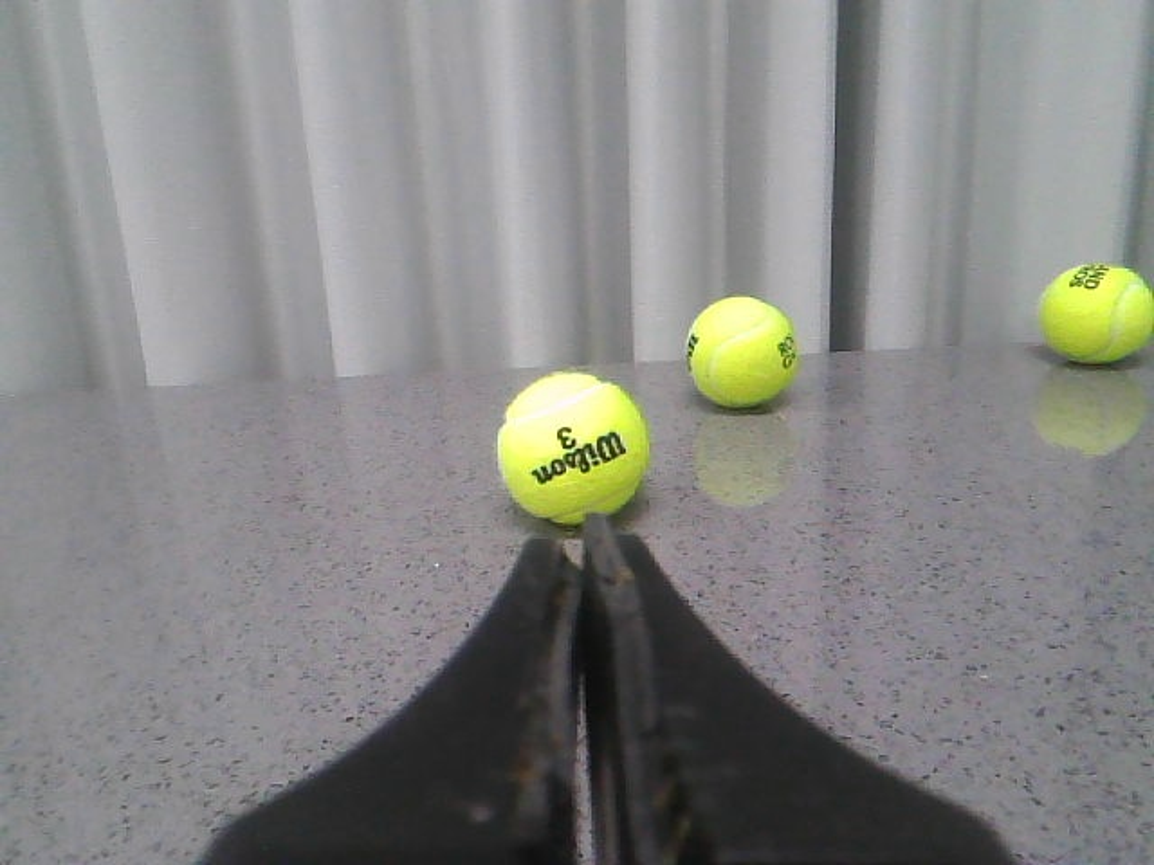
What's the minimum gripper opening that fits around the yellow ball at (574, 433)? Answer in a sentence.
The width of the yellow ball at (574, 433) is 2.6 inches.
